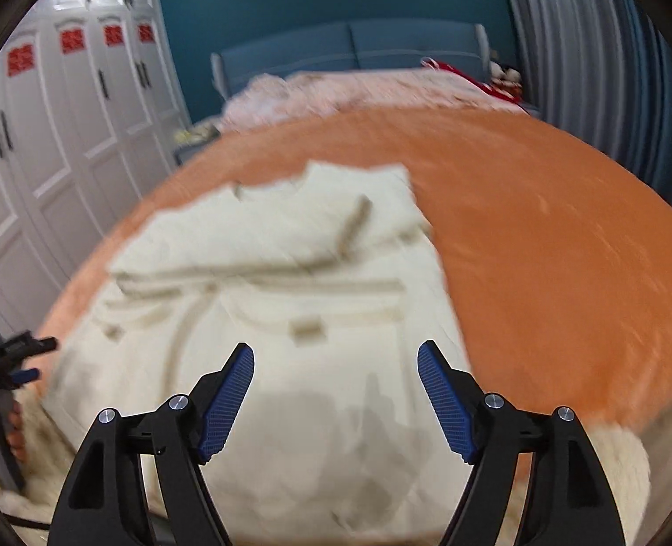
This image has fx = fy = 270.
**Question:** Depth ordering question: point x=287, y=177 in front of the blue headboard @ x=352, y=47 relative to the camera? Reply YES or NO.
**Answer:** YES

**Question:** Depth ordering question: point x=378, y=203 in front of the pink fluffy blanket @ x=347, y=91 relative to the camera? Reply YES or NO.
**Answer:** YES

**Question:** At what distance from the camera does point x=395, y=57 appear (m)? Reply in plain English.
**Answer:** In camera coordinates, point x=395, y=57 has a depth of 1.332 m.

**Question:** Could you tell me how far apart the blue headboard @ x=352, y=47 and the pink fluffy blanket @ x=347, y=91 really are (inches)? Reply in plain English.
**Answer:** As the crow flies, the blue headboard @ x=352, y=47 to the pink fluffy blanket @ x=347, y=91 is 22.1 in.

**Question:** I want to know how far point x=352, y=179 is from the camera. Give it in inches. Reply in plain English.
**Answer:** Point x=352, y=179 lies at roughly 18.0 in from the camera.

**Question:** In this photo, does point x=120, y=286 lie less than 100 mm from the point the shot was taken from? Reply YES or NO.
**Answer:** NO

